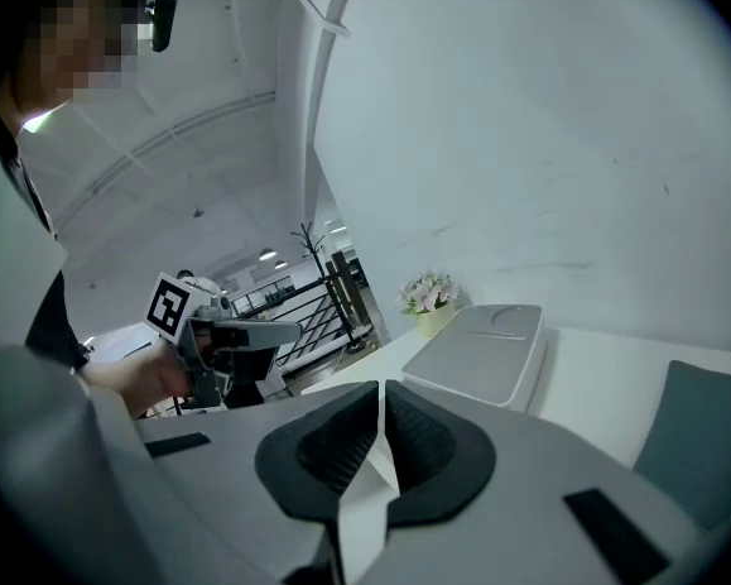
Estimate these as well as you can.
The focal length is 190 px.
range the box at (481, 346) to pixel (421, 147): 0.580 m
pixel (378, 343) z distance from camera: 2.638 m
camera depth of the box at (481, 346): 0.290 m
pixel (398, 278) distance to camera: 1.040 m
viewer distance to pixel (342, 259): 2.738 m
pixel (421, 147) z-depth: 0.485 m
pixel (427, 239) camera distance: 0.667 m
